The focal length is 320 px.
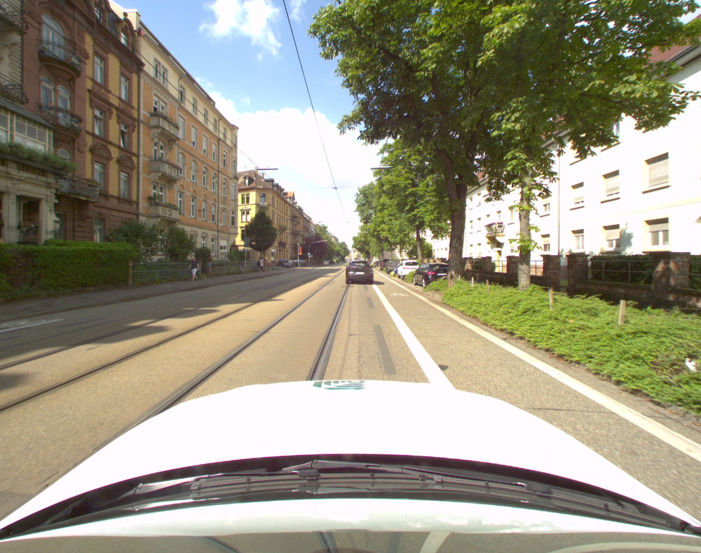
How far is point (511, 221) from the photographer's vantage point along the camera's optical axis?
30.7m

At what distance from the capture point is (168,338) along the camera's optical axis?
20.1 feet

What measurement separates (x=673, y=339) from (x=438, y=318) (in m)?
4.66

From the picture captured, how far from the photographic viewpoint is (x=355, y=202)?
2109 inches

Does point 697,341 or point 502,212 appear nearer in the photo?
point 697,341

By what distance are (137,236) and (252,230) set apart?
2863cm

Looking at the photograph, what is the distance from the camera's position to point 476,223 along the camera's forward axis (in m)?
39.7

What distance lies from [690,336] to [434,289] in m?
11.7

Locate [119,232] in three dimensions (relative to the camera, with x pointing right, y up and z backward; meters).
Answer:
(-14.09, 2.68, -18.71)

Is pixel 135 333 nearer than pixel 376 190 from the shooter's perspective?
Yes

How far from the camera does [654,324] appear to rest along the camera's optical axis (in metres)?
4.60

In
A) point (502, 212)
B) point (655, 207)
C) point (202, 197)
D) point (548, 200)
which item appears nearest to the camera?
point (655, 207)

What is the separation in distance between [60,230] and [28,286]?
1017cm

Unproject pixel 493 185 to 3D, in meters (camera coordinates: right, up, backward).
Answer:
(7.24, 4.63, -16.52)

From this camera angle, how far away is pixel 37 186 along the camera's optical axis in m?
14.7

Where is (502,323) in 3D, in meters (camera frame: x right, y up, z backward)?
(3.40, -1.05, -7.53)

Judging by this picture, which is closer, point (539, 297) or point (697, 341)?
point (697, 341)

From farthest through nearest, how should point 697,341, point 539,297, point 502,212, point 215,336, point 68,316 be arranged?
point 502,212 > point 68,316 > point 539,297 > point 215,336 > point 697,341

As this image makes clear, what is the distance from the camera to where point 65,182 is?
17.3 meters

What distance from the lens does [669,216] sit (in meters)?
15.6

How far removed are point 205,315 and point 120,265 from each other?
9.99 m

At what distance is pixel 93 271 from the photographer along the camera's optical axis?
534 inches

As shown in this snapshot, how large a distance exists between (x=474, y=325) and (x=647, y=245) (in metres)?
15.1
